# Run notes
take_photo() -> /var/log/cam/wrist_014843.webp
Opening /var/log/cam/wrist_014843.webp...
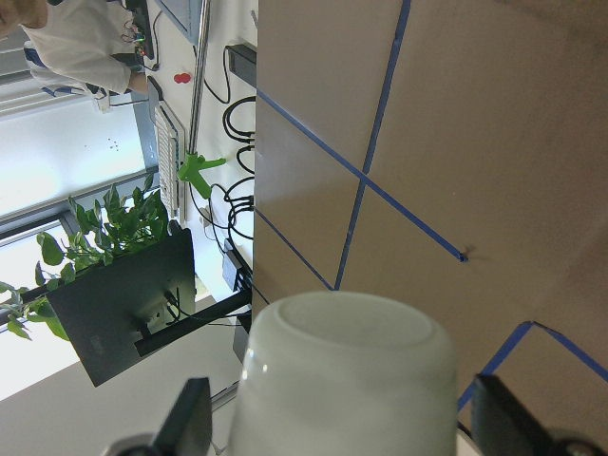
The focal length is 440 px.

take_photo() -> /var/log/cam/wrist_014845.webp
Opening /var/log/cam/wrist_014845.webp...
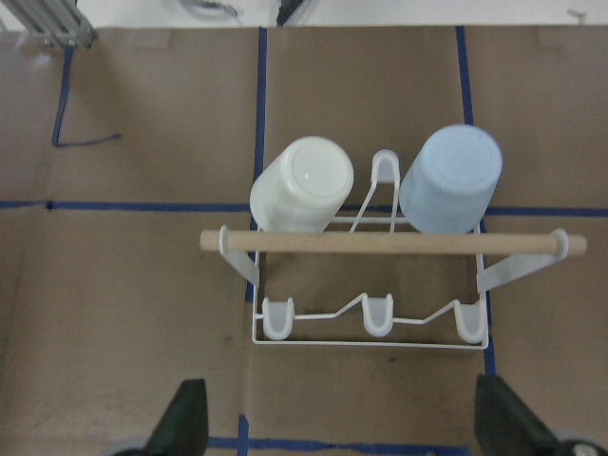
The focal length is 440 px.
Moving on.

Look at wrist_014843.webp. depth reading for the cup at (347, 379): 13 centimetres.
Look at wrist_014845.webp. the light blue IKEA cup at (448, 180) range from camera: 33 centimetres.
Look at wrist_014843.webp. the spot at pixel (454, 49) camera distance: 38 centimetres.
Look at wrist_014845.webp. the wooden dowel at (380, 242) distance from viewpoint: 28 centimetres.
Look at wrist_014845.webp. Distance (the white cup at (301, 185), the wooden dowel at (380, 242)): 7 centimetres.
